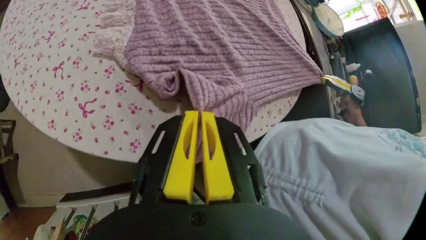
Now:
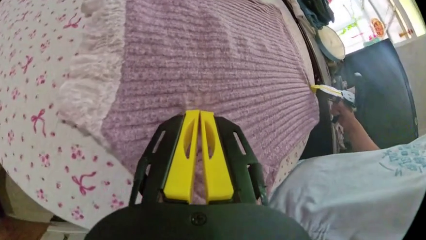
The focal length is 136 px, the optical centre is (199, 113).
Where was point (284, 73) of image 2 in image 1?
[266, 37]
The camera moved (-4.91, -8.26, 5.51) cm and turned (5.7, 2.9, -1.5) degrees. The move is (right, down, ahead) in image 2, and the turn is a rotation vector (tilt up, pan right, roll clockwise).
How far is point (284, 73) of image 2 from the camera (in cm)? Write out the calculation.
Match in image 1: (266, 37)
Lens distortion: too large to triangulate
Depth by eye ≈ 34.3 cm
